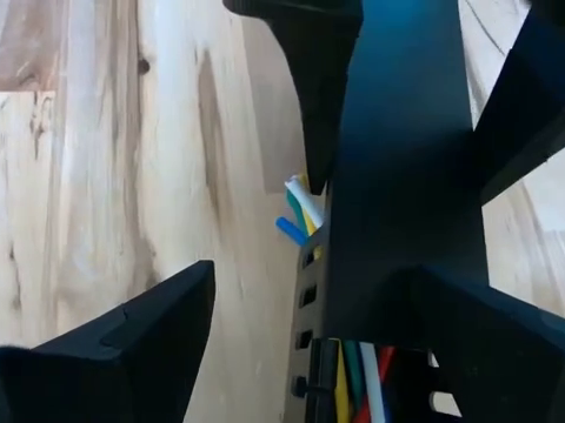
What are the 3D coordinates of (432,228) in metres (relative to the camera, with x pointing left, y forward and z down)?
(-0.045, 0.115, 0.005)

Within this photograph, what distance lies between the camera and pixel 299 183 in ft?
0.474

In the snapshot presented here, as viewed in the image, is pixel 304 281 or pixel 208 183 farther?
pixel 208 183

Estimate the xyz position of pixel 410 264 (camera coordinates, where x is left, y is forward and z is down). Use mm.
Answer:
(-36, 109, 15)

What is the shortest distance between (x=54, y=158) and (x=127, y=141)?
0.086 ft

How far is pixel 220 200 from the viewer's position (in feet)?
0.469

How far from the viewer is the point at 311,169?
128 mm

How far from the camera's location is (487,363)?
7.2cm

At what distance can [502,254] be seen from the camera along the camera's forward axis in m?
0.156

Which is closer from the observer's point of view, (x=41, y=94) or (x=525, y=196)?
(x=41, y=94)

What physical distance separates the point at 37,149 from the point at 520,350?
157 mm

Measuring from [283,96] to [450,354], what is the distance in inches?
4.67

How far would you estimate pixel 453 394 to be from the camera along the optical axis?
83 millimetres

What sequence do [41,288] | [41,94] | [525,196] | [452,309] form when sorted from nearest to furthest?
[452,309], [41,288], [41,94], [525,196]

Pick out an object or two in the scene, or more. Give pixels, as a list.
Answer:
- cables (354, 381)

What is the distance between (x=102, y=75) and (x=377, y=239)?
12.5cm

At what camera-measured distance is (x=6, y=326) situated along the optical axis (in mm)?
117

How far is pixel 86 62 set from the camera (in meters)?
0.154
